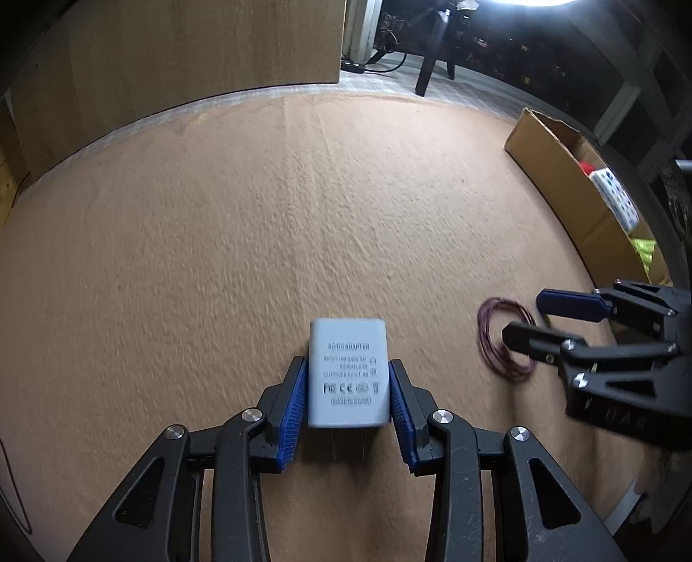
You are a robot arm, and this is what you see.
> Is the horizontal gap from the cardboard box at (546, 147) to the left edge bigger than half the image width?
yes
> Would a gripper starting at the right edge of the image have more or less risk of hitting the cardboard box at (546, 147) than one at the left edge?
more
